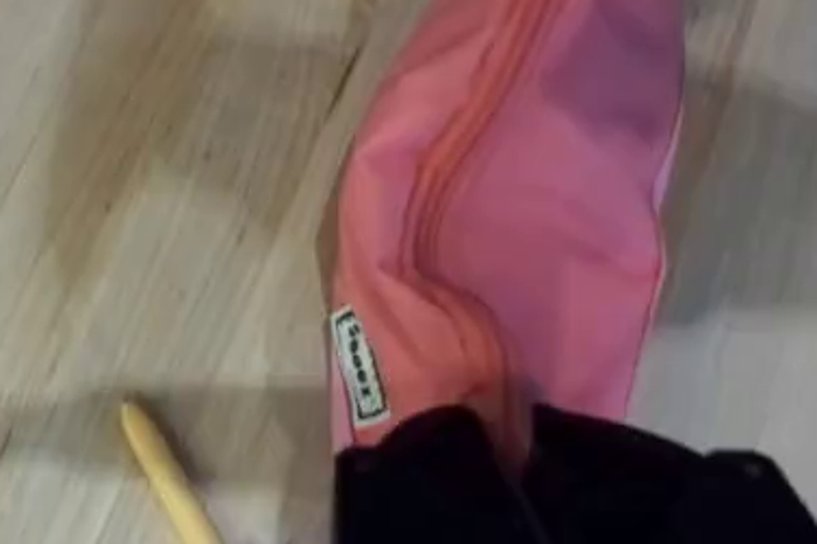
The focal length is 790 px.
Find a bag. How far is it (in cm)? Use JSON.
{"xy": [510, 154], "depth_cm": 20.8}
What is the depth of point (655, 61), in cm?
22.0
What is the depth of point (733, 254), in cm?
28.7
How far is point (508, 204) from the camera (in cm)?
20.9
